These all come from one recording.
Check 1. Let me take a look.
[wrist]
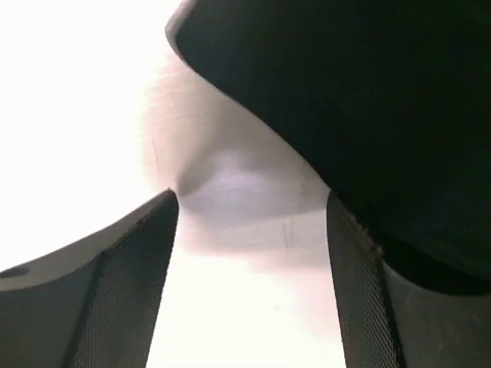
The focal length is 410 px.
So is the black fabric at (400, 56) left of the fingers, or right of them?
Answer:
right
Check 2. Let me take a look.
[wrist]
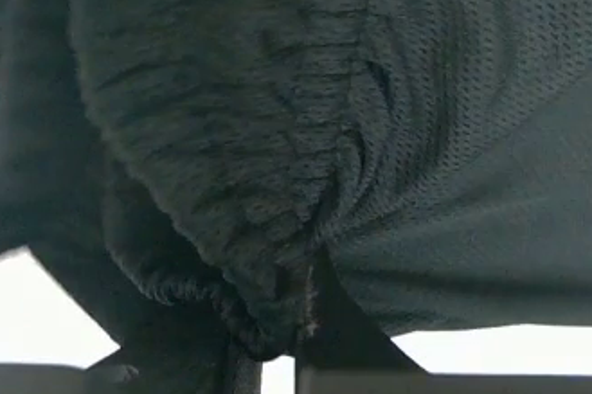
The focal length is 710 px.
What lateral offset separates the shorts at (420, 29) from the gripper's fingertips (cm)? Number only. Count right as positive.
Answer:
+2.6
